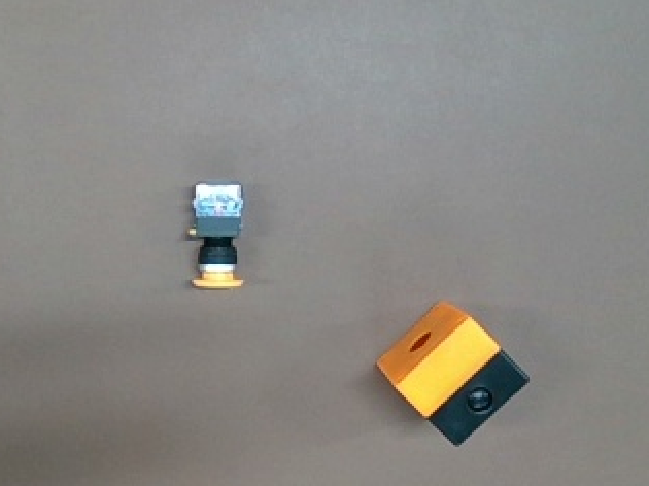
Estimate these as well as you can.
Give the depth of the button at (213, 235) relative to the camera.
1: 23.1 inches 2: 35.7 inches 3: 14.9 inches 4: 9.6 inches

1: 23.1 inches

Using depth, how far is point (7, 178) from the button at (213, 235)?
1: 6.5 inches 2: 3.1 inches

1: 6.5 inches

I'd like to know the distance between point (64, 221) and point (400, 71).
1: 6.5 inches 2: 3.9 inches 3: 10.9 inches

3: 10.9 inches

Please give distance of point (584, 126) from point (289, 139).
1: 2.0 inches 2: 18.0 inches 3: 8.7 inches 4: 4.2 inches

3: 8.7 inches

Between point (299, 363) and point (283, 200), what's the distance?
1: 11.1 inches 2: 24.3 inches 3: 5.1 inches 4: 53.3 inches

3: 5.1 inches

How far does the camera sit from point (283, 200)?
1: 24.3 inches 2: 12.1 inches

1: 24.3 inches

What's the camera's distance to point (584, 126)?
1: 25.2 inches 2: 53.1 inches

1: 25.2 inches

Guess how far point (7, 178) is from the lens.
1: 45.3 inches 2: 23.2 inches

2: 23.2 inches

